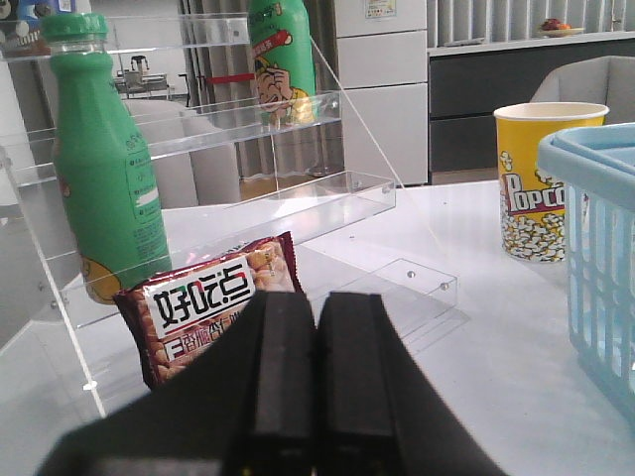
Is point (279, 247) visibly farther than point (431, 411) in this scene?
Yes

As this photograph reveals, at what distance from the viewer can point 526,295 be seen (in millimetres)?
528

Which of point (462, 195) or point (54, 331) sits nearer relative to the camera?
point (54, 331)

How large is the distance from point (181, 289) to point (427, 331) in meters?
0.25

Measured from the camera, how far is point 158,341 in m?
0.33

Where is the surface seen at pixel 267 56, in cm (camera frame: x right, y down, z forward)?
(-5.3, -16.7, 51.0)

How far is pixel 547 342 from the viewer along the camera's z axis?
1.462ft

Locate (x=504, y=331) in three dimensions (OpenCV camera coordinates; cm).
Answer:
(17.8, 11.0, 46.7)

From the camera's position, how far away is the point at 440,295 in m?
0.54

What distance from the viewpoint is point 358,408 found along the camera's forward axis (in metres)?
0.07

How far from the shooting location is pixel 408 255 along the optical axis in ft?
2.15

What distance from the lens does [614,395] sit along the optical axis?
36.1 centimetres

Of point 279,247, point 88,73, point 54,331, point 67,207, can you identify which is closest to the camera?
point 88,73

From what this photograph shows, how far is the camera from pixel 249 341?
0.09 m

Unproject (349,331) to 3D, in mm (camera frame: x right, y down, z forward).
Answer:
(6, 23, 96)

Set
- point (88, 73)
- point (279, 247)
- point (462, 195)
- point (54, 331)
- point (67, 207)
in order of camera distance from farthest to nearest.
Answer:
point (462, 195) > point (54, 331) > point (279, 247) > point (67, 207) > point (88, 73)

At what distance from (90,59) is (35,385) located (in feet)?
1.01

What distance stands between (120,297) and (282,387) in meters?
0.29

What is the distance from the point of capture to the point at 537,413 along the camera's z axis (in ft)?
1.20

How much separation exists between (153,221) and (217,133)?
135 millimetres

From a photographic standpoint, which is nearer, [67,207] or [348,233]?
[67,207]

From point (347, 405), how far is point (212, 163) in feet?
5.32

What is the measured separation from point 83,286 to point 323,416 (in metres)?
0.34
